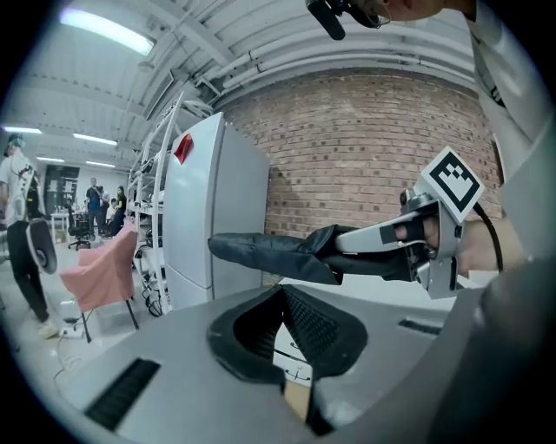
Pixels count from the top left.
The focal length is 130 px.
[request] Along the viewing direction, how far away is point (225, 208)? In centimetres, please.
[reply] About 62 centimetres
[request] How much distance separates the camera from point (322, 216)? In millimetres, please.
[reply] About 960 millimetres
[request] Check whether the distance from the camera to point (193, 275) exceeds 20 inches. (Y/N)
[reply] Y
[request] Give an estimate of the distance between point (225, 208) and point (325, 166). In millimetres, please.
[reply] About 809 millimetres
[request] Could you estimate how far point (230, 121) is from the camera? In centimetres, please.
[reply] About 144 centimetres
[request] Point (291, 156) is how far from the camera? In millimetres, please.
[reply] About 1081 millimetres
